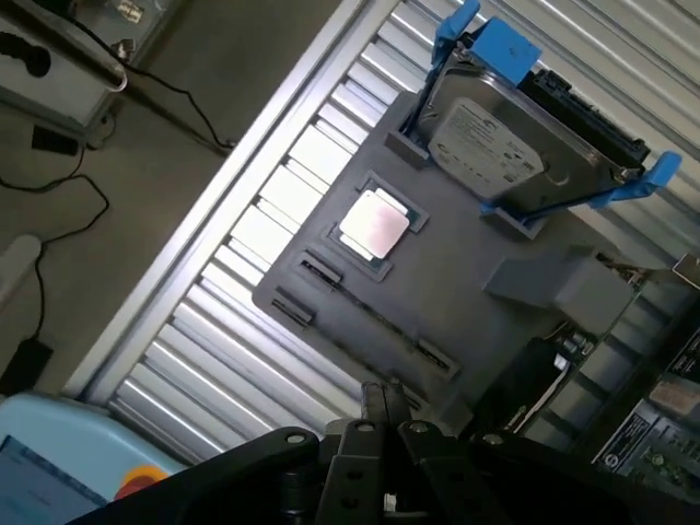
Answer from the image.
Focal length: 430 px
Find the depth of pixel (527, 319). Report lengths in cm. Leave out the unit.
33.6
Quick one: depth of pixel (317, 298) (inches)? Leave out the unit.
13.3
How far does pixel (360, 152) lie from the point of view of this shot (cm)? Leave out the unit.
33.7
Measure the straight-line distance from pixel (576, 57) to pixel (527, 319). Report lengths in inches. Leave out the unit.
8.4
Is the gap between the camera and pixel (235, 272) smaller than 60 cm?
Yep.
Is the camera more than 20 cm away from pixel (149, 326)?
Yep.
